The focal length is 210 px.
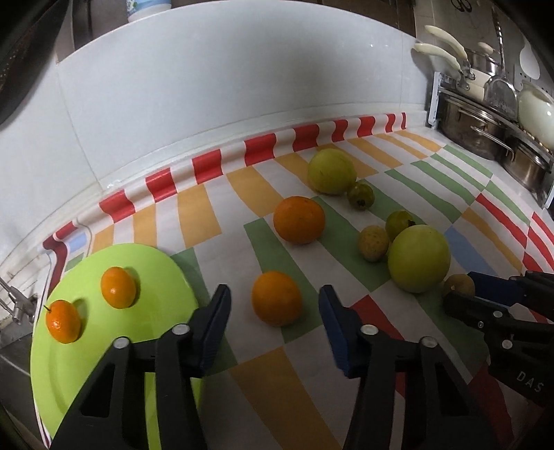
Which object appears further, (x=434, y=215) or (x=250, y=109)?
(x=250, y=109)

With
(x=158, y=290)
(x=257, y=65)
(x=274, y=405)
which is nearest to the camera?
(x=274, y=405)

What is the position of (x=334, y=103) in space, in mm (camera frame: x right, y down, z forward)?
(102, -223, 301)

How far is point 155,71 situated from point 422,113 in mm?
580

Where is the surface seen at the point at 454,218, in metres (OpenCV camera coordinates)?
(0.205, -0.019, 0.178)

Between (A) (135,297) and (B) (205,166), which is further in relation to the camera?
(B) (205,166)

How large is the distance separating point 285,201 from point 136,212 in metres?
0.209

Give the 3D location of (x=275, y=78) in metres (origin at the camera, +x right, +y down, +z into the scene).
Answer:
(0.001, -0.217, 0.237)

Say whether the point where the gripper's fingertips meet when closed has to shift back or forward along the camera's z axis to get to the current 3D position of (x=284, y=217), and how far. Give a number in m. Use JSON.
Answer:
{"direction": "forward", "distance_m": 0.031}

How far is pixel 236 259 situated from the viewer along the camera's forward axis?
17.4cm

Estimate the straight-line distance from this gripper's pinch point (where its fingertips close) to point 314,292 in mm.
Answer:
32

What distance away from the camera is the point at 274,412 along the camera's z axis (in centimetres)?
9.0

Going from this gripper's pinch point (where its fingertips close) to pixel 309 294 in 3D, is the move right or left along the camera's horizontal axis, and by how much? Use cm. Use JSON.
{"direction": "right", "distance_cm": 2.4}

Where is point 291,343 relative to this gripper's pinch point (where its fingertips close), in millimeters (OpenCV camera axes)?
(11, 33, -9)

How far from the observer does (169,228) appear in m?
0.210

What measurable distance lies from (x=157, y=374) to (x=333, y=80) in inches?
15.47

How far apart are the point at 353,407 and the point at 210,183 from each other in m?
0.275

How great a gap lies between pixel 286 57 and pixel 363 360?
33.2 cm

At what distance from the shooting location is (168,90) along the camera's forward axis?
0.189 meters

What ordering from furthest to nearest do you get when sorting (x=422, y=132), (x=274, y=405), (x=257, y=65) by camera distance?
(x=422, y=132) > (x=257, y=65) > (x=274, y=405)

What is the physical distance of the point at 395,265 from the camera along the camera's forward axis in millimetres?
128

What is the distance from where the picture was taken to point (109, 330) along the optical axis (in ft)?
0.405

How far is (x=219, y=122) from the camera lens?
247 mm

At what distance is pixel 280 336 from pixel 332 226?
108 mm

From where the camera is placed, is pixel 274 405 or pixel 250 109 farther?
pixel 250 109

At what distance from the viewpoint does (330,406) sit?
89 mm

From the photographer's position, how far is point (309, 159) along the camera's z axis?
0.282 meters
